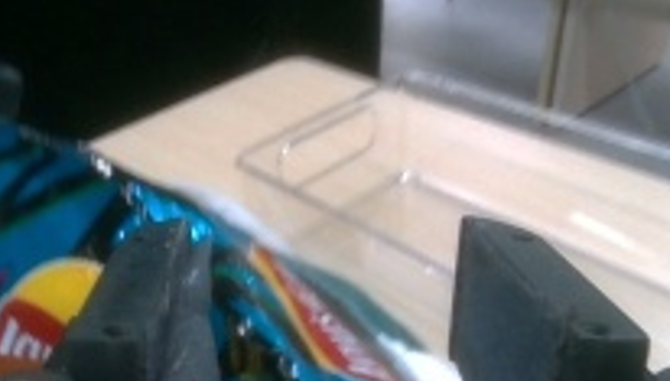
**I'm wondering how far the spot at pixel (320, 8) is from the spot at pixel (24, 144). (Unit: centimetres) A rough figure will do. Format: JSON**
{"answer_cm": 141}

**How much distance separates the camera from the spot at pixel (336, 239) in centimetres? A rough figure will do. Format: JSON**
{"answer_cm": 45}

**Report the depth value at the spot at pixel (538, 190). (Unit: centimetres) A rough figure will do. Format: JSON**
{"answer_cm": 49}

